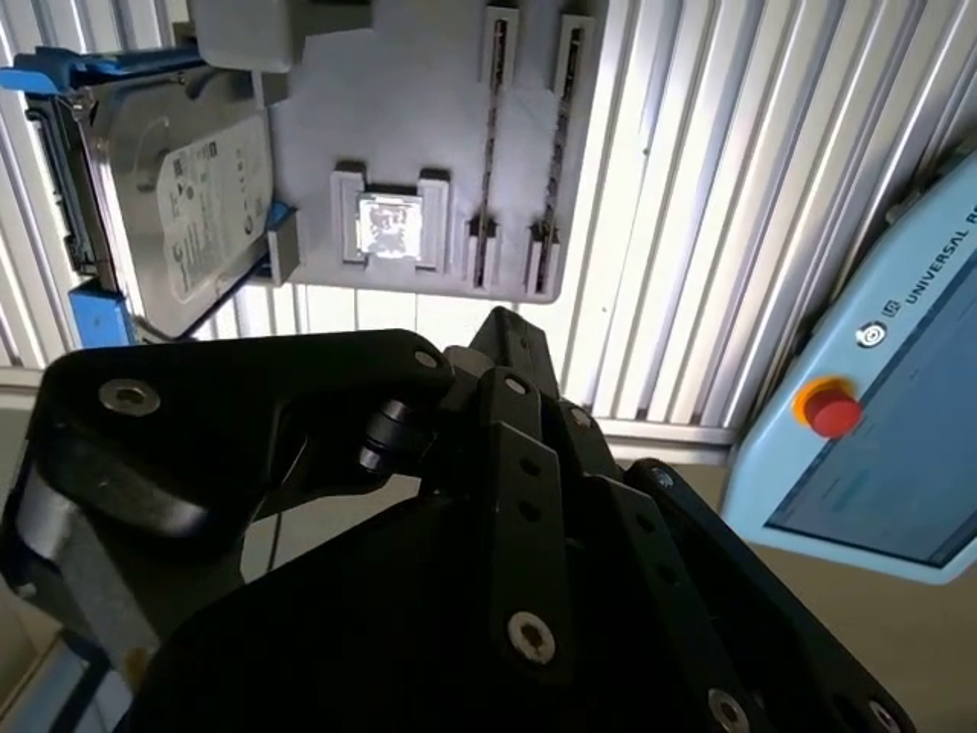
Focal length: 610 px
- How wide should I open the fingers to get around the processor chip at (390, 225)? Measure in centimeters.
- Somewhere near 3.6 centimeters.
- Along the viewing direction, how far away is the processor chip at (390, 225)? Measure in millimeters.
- Roughly 339 millimeters.
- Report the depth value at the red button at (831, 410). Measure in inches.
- Roughly 13.8 inches from the viewpoint.
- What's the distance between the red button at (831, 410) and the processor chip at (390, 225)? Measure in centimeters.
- Roughly 27.7 centimeters.
